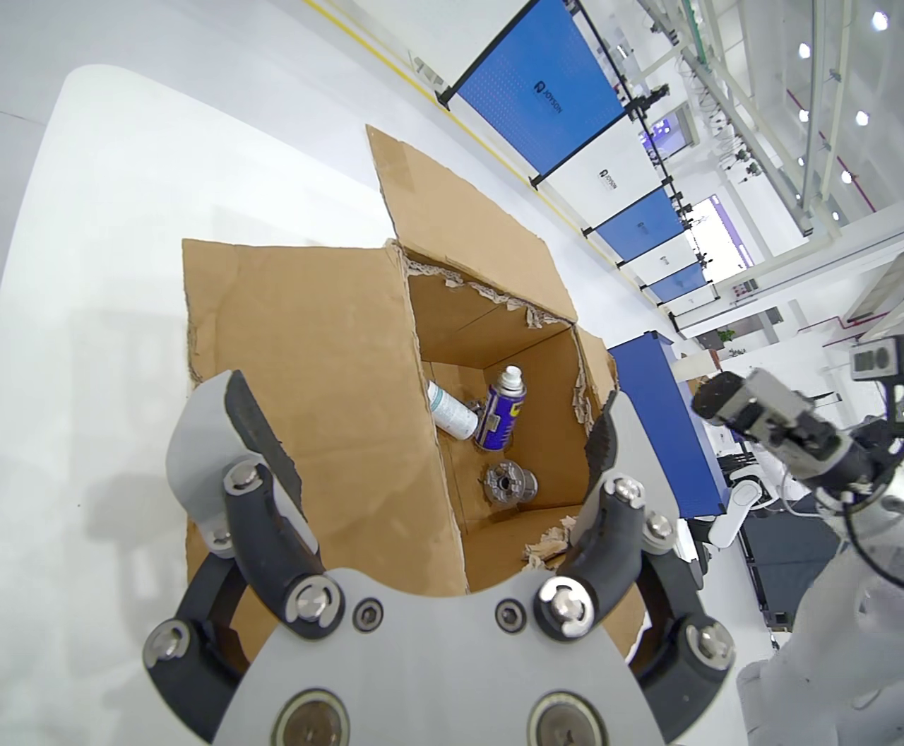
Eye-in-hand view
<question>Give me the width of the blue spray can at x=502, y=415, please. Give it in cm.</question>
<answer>about 4 cm</answer>
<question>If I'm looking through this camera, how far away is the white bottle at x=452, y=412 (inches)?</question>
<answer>about 15 in</answer>
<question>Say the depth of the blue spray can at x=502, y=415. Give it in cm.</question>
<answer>about 42 cm</answer>
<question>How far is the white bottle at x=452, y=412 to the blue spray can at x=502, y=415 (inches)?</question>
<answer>about 3 in</answer>
